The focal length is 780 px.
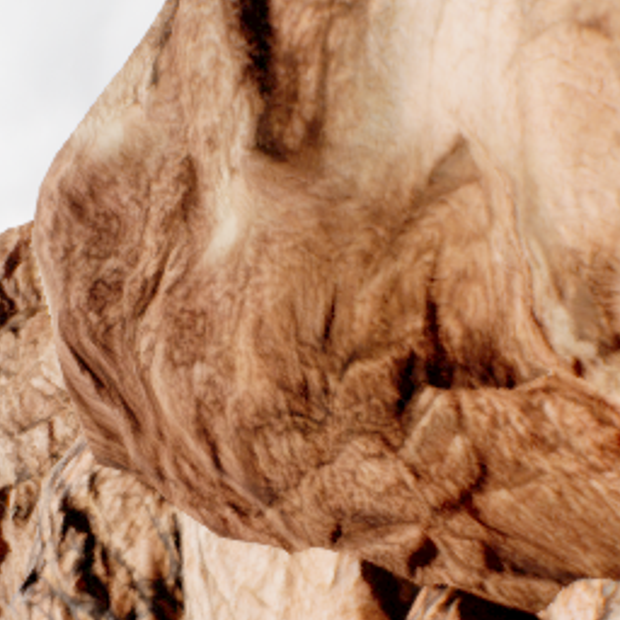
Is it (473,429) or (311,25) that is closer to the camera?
(473,429)

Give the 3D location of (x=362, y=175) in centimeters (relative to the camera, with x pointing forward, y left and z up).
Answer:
(874, -49, 137)

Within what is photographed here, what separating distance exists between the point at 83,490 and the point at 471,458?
10.5 meters

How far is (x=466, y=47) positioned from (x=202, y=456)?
22.3 feet

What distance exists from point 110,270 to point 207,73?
4.09 meters

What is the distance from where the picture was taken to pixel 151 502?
14.7 metres

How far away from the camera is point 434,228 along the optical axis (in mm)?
8117

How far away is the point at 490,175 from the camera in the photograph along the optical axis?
7.61 metres

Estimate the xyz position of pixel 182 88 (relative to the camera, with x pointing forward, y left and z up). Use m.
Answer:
(10.60, 1.74, 2.84)

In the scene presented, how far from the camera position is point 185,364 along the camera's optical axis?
36.1 feet

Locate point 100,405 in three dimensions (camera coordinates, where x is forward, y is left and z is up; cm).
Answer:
(1456, 411, -188)

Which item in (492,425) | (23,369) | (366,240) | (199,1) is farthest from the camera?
(23,369)

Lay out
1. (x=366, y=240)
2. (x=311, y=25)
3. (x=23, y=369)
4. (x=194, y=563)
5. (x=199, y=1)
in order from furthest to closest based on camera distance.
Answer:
(x=23, y=369) > (x=194, y=563) > (x=199, y=1) > (x=311, y=25) > (x=366, y=240)

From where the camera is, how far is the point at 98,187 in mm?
12655

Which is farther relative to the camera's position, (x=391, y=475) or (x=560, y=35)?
(x=391, y=475)

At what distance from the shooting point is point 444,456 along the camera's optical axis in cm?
803

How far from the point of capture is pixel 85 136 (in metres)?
12.8

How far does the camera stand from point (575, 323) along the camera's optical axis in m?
6.68

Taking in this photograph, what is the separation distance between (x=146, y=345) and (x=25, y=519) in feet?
64.5

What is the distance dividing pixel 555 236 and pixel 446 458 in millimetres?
2569

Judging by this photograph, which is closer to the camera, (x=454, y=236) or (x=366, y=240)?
(x=454, y=236)

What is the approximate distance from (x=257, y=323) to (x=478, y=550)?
3696mm

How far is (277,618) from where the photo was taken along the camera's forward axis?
1121 centimetres
